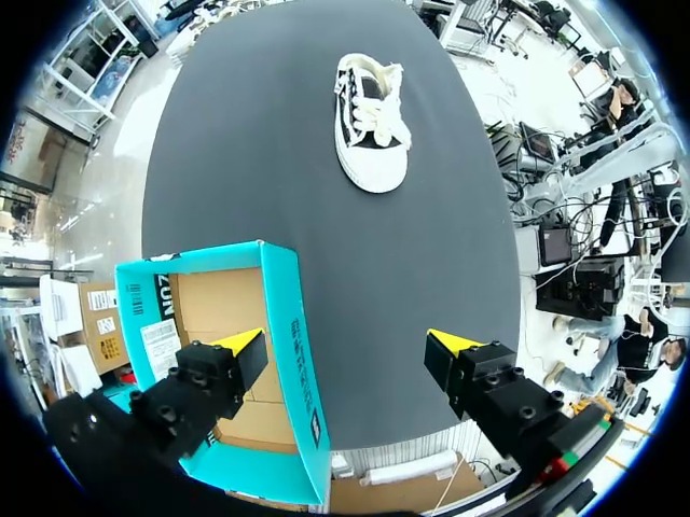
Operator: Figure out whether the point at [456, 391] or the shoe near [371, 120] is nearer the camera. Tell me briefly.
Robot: The point at [456, 391], by the look of it.
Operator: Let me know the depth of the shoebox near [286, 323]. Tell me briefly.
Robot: Approximately 213mm.
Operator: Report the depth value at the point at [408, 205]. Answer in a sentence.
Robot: It's roughly 325mm from the lens.
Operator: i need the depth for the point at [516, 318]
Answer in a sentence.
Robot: I'd say 318mm.
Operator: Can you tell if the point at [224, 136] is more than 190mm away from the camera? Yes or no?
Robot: yes
